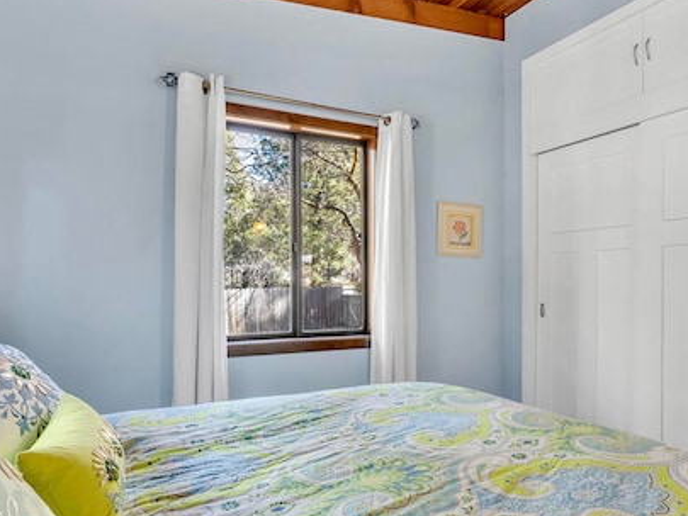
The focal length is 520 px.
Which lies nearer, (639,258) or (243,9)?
(639,258)

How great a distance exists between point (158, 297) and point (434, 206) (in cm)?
168

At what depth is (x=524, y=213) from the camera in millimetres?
3154

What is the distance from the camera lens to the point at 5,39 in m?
2.51

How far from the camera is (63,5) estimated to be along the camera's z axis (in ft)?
8.52

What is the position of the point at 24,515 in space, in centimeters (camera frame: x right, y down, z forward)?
(-35, 29, 59)

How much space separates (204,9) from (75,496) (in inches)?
103

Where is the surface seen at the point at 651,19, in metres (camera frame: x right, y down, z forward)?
(1.45, -1.12, 2.42)

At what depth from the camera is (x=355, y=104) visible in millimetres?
3077

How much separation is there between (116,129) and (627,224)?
8.39ft

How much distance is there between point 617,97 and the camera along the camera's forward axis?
2571 millimetres

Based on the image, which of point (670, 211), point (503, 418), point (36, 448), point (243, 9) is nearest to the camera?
point (36, 448)

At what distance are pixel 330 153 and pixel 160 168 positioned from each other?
0.98 m

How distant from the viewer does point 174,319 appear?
261 centimetres

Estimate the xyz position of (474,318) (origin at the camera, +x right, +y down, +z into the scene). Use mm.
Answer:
(854, 395, 3307)

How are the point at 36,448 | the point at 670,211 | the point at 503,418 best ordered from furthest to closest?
the point at 670,211
the point at 503,418
the point at 36,448

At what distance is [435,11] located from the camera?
3316mm

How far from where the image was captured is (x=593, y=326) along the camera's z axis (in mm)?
2683

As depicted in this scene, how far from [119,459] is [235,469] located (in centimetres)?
26

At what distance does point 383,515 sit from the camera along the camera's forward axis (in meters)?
0.94

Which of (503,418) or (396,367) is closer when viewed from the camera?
(503,418)

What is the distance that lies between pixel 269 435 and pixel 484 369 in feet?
7.22
